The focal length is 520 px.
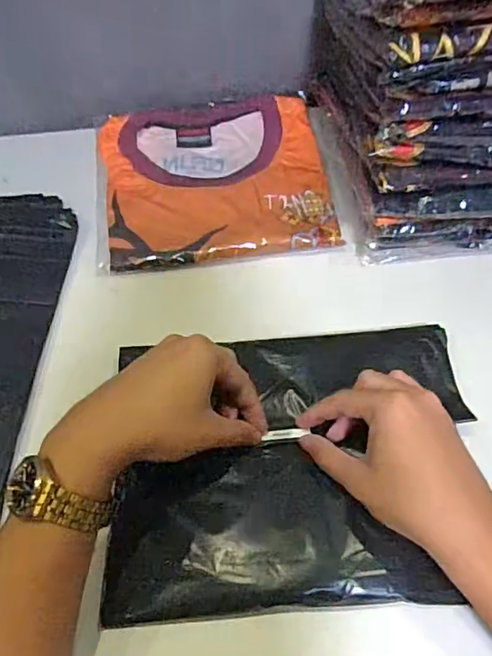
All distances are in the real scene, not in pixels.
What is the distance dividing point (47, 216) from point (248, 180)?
0.708 ft

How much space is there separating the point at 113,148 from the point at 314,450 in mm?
422

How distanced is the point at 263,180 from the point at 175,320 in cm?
18.5

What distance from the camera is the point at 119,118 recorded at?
25.08 inches

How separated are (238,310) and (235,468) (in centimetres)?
18.2

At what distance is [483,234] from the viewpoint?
1.707ft

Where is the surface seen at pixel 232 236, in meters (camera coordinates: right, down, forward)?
(-0.015, -0.090, 0.536)

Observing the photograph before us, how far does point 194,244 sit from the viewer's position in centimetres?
53.0

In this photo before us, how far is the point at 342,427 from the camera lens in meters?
0.396

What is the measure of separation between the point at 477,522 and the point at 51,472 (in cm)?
25.7

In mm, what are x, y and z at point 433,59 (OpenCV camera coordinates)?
(142, -202, 424)

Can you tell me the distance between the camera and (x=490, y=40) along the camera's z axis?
1.379 feet

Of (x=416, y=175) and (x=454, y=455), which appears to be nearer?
(x=454, y=455)

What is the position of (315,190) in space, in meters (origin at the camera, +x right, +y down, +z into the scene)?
(0.072, -0.143, 0.571)

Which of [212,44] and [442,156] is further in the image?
[212,44]

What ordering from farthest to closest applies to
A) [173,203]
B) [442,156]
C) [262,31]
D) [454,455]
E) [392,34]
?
[262,31], [173,203], [442,156], [392,34], [454,455]

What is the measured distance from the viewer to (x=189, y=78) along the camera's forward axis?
0.648m

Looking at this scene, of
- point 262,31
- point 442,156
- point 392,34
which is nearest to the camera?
point 392,34

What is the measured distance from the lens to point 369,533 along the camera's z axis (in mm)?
356

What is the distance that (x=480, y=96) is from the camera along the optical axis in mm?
444

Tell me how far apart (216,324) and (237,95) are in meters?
0.305

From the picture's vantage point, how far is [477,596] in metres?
0.304

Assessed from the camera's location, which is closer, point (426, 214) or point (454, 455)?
point (454, 455)
